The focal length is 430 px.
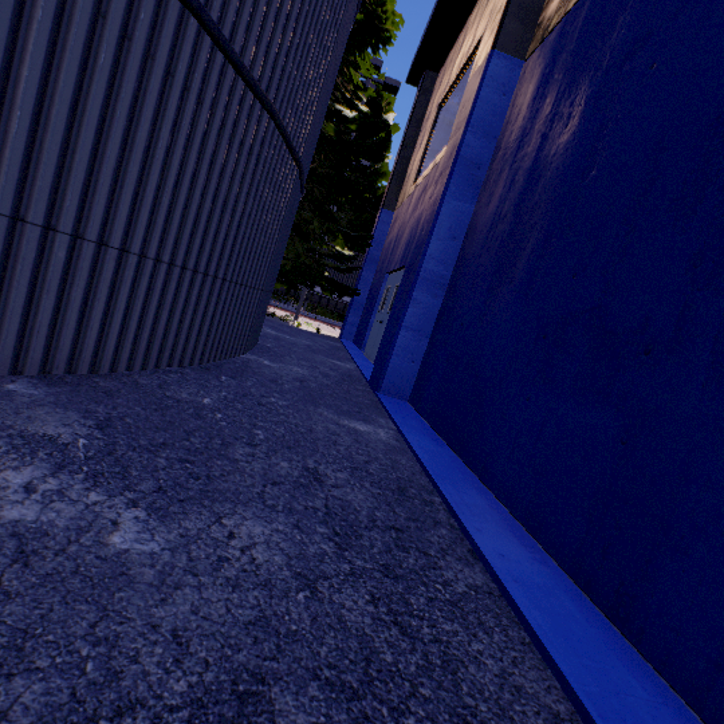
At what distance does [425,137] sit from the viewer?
13706 mm

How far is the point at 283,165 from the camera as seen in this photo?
529 centimetres

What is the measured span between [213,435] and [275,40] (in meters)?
3.78

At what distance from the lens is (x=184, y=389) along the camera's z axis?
3.62 metres

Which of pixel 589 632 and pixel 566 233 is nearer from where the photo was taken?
pixel 589 632

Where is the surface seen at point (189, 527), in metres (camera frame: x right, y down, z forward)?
(-0.72, 0.69, 1.76)

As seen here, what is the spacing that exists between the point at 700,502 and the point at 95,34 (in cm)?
398

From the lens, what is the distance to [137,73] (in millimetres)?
2813

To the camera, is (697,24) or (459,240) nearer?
(697,24)

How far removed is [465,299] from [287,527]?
4.06 meters

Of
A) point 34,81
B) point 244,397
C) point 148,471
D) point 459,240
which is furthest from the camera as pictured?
point 459,240

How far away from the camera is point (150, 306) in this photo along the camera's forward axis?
361 cm

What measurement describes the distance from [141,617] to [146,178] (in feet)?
9.78

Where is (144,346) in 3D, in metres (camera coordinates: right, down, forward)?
(-1.92, -0.13, 3.69)

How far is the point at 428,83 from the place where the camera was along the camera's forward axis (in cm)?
1540

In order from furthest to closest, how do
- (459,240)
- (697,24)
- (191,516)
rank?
1. (459,240)
2. (697,24)
3. (191,516)

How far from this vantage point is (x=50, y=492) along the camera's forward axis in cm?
167

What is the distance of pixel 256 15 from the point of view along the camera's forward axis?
12.2 ft

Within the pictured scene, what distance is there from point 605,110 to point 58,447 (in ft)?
14.7

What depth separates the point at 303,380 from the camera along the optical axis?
581cm

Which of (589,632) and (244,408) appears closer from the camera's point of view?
(589,632)

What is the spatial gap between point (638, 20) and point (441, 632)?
4.53m

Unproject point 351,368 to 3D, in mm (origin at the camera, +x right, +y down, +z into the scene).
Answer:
(-224, 126, 8826)
